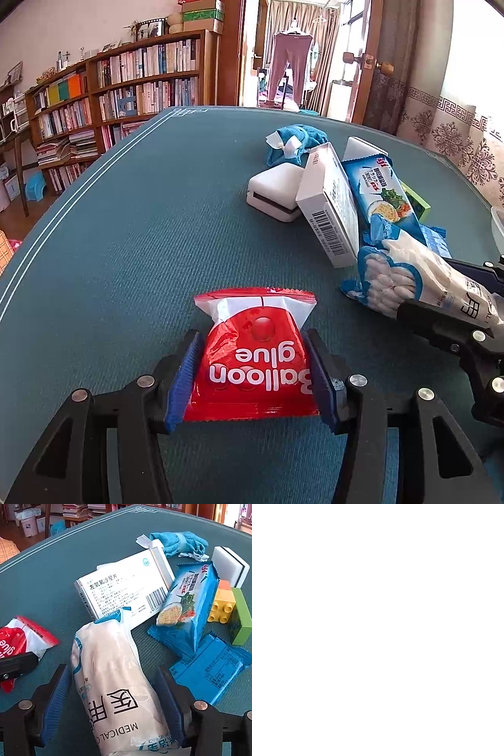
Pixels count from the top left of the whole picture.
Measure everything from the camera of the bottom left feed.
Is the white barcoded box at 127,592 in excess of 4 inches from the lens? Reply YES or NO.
YES

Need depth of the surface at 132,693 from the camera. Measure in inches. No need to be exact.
4 inches

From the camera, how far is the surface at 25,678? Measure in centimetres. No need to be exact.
15 centimetres

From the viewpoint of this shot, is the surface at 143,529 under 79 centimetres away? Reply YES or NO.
YES

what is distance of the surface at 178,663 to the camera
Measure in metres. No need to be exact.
0.14 metres

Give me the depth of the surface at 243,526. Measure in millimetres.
2373 millimetres

